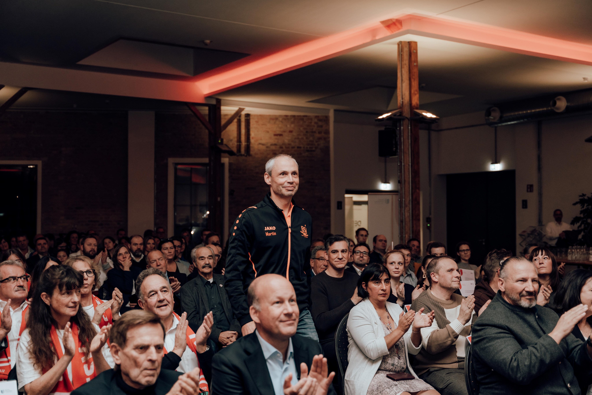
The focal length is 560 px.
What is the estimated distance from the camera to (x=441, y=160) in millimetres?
12969

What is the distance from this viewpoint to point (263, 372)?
1.93 metres

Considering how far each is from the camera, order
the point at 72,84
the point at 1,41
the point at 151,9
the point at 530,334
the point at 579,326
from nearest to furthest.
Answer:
the point at 530,334
the point at 579,326
the point at 151,9
the point at 1,41
the point at 72,84

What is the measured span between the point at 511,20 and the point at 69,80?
638 centimetres

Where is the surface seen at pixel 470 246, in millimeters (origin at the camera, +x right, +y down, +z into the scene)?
(3909, 1092, 12484)

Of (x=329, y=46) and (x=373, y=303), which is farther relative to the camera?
(x=329, y=46)

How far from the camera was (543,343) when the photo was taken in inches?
88.6

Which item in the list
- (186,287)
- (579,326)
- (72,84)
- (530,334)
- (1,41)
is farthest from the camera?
(72,84)

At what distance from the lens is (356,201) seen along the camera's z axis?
12188 mm

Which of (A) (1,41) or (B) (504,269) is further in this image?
(A) (1,41)

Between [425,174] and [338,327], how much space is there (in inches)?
407

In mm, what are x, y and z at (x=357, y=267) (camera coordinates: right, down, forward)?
(595, 683, 5402)

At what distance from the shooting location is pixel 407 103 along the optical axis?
6.68 m

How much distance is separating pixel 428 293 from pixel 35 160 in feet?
32.5

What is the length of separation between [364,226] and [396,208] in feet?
10.9

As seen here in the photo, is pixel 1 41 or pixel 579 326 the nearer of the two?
pixel 579 326

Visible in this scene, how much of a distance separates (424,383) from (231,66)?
665 centimetres

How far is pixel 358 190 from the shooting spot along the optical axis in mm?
12148

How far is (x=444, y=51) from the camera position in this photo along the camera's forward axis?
7.10m

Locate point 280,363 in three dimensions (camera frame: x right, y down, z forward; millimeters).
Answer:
(-55, 597, 2006)

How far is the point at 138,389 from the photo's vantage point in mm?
1851

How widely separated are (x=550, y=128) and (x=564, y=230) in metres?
2.06

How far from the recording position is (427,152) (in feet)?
42.9
